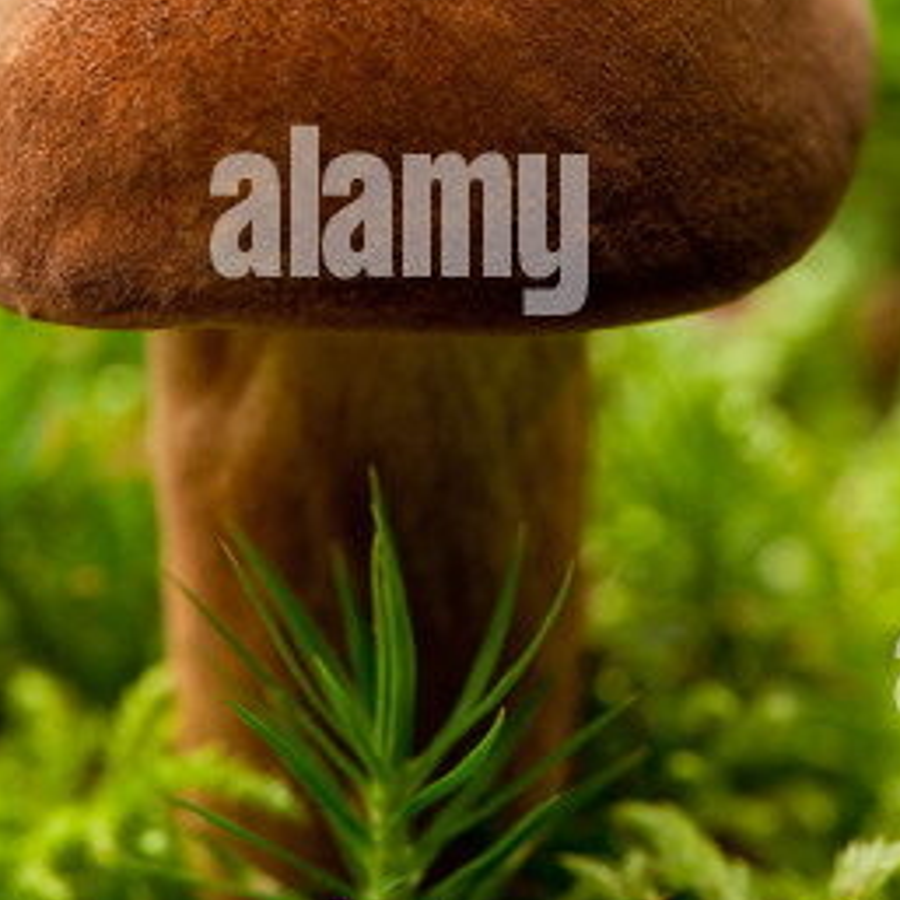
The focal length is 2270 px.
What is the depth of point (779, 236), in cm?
13.5
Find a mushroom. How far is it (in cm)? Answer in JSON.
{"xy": [390, 36], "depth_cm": 12.5}
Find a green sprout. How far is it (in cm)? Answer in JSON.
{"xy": [383, 807], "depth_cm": 14.0}
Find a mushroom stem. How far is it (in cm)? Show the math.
Position in the image: (313, 492)
Endpoints: (159, 492), (579, 492)
Apparent size = 579 - 159 = 420 px
True size ≈ 2.8 cm
Distance from the camera = focal length × true size / apparent size = 2270 × 2.8 / 420 = 15.1 cm
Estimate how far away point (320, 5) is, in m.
0.126
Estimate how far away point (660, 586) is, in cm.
19.2
